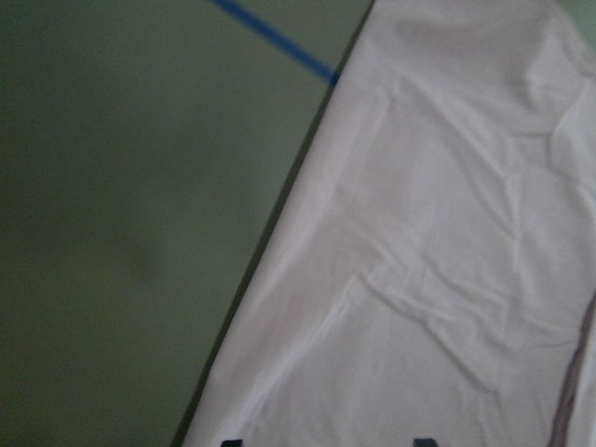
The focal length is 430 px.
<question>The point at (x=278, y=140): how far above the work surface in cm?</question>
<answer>Approximately 0.0 cm.</answer>
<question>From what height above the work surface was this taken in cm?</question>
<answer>Approximately 28.5 cm.</answer>
